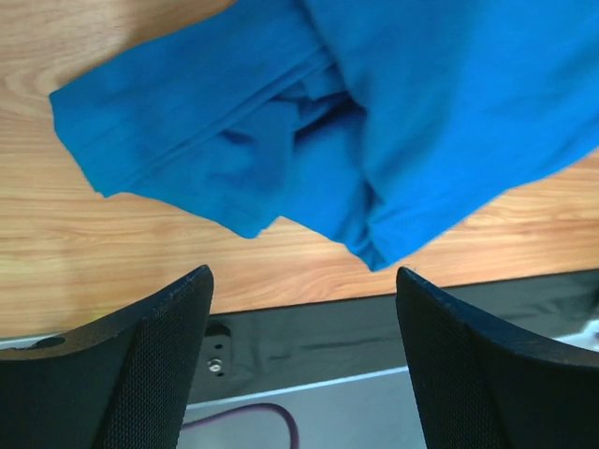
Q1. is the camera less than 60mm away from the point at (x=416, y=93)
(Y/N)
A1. N.

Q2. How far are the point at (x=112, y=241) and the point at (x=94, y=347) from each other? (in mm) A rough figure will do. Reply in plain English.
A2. 168mm or so.

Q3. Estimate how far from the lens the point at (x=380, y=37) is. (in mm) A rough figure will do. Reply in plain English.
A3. 141mm.

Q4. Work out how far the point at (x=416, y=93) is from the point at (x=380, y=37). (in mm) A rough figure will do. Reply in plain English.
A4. Somewhere around 27mm.

